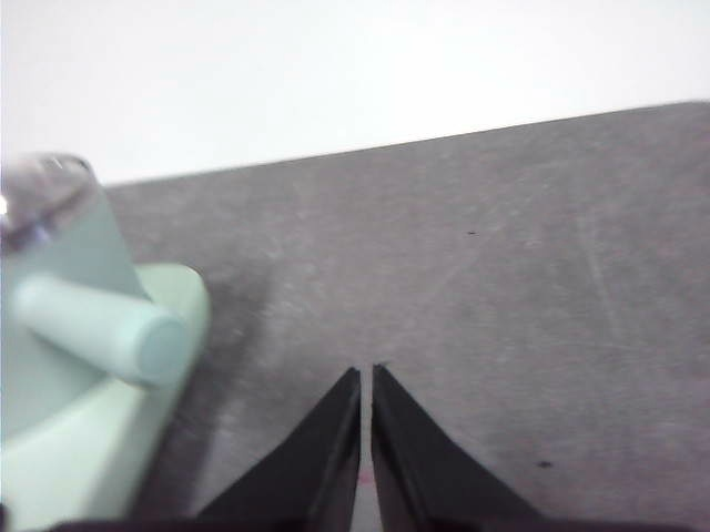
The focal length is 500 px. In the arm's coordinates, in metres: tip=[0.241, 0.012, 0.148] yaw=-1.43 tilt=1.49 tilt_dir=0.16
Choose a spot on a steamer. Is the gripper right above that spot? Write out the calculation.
Steamer: pixel (56, 267)
Where the gripper would land: below the picture
Gap right in the picture ≈ -0.146 m
Gap up in the picture ≈ 0.111 m
Picture right, in the arm's axes = (cos(yaw), sin(yaw)) = (cos(-1.43), sin(-1.43)) = (0.140, -0.990)
Picture up, in the arm's axes = (-sin(yaw), cos(yaw)) = (0.990, 0.140)
Move = gap right × picture right + gap up × picture up = -0.146 × (0.140, -0.990) + 0.111 × (0.990, 0.140) = (0.089, 0.160) m
New position = tip + move = (0.241, 0.012) + (0.089, 0.160) = (0.330, 0.172) m
Length of the move = √(0.089² + 0.160²) = 0.183 m
Lined up (within 0.02 m)? 0.183 ≥ 0.02, so no
